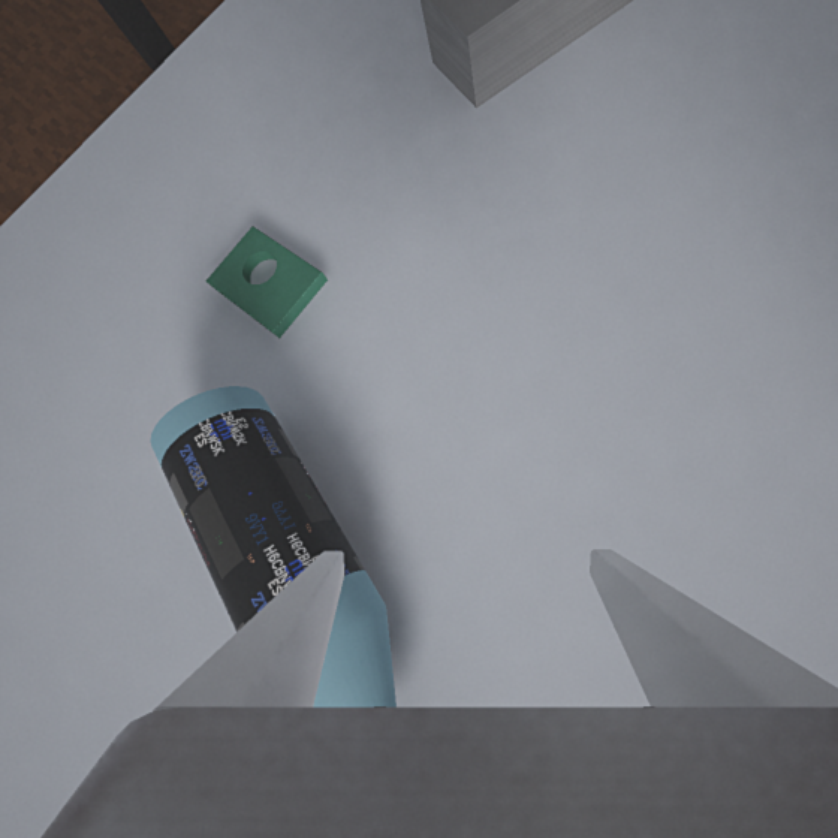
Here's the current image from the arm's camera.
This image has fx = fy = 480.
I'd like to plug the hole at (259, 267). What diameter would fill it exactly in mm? 24 millimetres
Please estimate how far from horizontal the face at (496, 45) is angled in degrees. 90 degrees
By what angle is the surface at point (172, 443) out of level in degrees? 16 degrees
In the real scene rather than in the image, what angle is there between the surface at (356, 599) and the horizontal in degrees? 63 degrees
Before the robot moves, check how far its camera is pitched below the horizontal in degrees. 70 degrees
